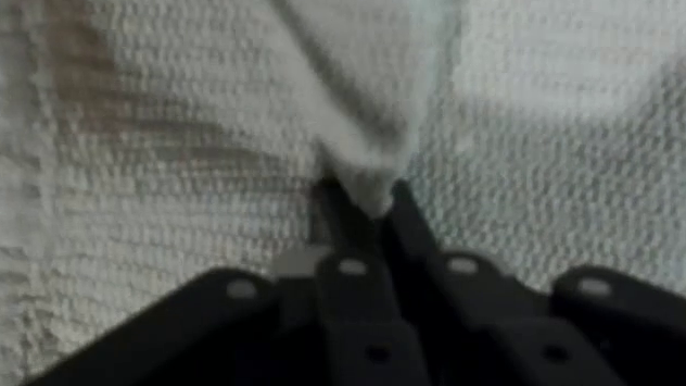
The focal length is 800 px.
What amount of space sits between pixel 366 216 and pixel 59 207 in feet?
0.210

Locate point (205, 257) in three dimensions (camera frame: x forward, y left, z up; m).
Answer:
(0.167, 0.029, -0.014)

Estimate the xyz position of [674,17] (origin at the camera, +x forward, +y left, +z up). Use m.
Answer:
(0.167, -0.064, 0.035)

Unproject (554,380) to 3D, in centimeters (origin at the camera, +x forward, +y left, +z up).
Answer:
(9.9, -2.4, -2.2)

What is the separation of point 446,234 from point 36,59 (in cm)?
9.2

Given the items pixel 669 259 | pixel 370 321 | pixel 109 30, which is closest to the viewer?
pixel 370 321

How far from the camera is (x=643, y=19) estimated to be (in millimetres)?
166

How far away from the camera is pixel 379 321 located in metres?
0.110

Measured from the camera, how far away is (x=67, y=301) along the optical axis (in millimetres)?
165

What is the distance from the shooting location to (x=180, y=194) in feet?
0.538

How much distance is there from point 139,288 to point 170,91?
0.043 m

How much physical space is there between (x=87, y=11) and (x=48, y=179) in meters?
0.036

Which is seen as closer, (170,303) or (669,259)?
(170,303)

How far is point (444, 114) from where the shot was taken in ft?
0.545

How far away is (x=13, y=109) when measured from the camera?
0.154 metres

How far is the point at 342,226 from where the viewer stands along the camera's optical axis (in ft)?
0.492

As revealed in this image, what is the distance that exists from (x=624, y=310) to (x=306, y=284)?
0.047 meters

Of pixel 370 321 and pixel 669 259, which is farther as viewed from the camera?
pixel 669 259

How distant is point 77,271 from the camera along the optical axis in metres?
0.164

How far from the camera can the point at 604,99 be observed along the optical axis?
0.169m

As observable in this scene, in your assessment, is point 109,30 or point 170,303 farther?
point 109,30

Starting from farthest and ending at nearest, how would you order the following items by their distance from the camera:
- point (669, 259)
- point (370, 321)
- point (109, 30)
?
point (669, 259), point (109, 30), point (370, 321)

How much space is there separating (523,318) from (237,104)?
0.072 m
